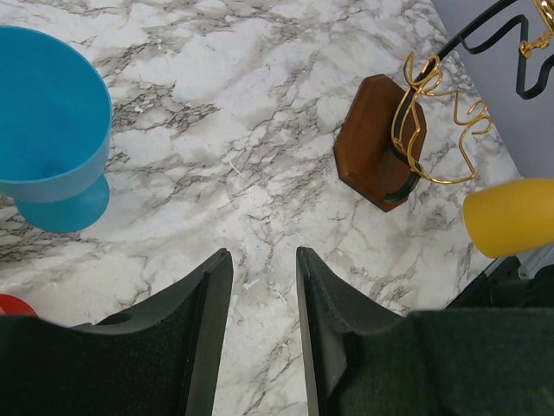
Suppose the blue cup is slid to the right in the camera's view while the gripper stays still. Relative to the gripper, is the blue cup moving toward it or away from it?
Toward it
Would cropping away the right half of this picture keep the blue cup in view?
Yes
